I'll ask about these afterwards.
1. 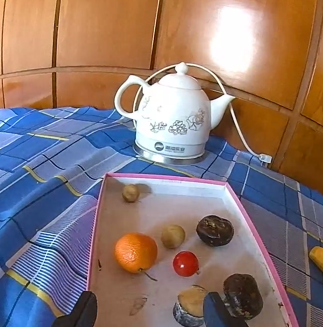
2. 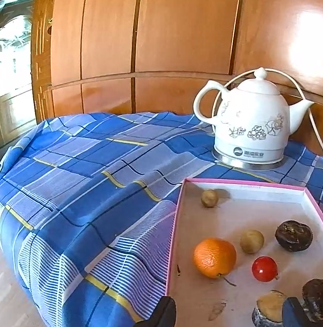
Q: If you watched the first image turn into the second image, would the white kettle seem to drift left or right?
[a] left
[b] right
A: [b] right
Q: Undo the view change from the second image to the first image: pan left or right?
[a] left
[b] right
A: [a] left
